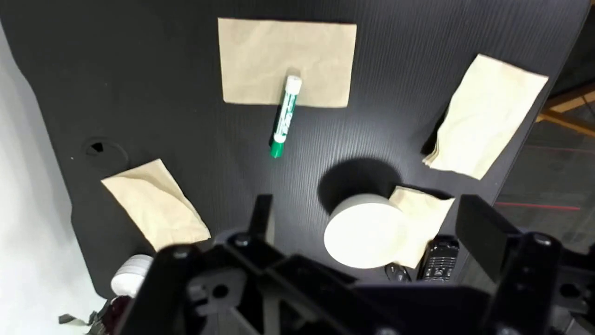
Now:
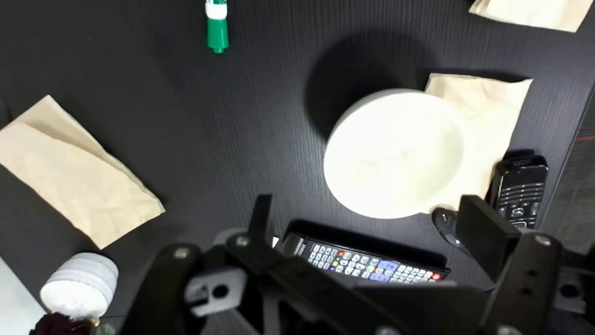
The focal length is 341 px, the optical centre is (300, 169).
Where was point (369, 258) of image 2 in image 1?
hidden
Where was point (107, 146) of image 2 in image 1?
[185, 194]
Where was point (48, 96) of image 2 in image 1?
[159, 159]
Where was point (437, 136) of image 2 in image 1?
[394, 223]
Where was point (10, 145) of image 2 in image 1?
[122, 183]
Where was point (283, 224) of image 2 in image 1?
hidden
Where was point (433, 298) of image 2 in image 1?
on the gripper
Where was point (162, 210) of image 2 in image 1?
[209, 236]
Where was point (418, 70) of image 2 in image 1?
[389, 182]
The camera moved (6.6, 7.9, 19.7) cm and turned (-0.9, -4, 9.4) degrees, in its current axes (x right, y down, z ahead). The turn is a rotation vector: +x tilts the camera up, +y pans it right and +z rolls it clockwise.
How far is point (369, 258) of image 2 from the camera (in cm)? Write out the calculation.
Same point in image 1: hidden, so can't triangulate
Depth ~ 43.6 cm
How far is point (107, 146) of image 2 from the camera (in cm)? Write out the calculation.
Same point in image 1: (185, 194)
Lens distortion: small
Without the rotation = (185, 194) rotated by (0.9, 4, -9.4) degrees = (216, 204)
Parallax in x = 216 - 107 = 109 px
Pixels from centre = 216 - 300 = -84 px
Depth = (focal length * move right - pixels from centre * move ahead) / parallax = (341 * 6.6 - (-84) * 19.7) / 109 = (2250.6 - (-1654.8)) / 109 = 3905.4 / 109 = 35.8 cm
